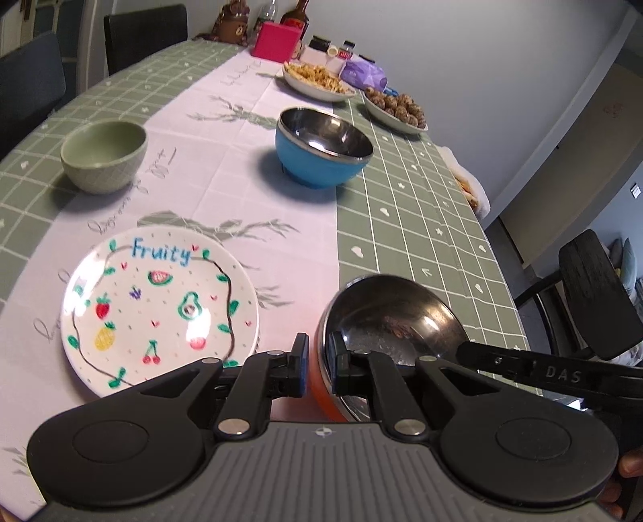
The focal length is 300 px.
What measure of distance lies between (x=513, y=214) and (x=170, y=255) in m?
3.05

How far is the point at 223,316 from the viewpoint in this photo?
20.8cm

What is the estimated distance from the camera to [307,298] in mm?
274

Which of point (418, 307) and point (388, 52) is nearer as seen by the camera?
point (418, 307)

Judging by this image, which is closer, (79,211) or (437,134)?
(79,211)

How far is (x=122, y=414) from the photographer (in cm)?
5.5

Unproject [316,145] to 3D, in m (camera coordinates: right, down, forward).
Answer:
(-0.008, -0.171, 0.395)

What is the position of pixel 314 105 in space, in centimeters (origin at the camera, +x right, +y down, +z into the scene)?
(-1.7, -35.8, 59.2)

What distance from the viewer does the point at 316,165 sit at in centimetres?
33.1

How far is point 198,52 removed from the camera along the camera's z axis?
2.000ft

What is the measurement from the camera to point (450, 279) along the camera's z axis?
0.38 meters

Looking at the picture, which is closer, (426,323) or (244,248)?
(426,323)

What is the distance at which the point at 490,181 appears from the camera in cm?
138.0

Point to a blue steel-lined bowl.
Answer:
(323, 146)

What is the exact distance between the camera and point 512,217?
8.194 feet

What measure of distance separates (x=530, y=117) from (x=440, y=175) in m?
1.04

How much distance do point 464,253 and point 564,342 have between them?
7.628ft

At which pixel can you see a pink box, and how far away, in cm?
(277, 40), 69.5 cm

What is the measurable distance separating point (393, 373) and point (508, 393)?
0.120ft

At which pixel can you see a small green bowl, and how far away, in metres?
(104, 156), 0.260 metres
